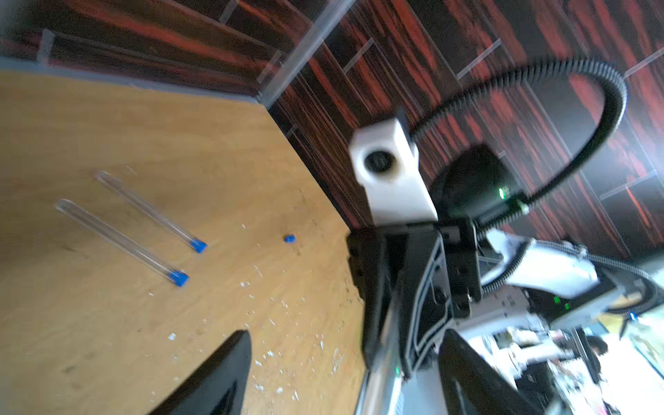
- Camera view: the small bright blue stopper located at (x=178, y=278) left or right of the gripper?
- left
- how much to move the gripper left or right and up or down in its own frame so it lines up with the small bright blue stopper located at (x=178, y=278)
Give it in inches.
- 8.8 in to the left; 5.3 in down
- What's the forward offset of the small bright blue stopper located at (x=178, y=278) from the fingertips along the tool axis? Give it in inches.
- 7.3 in
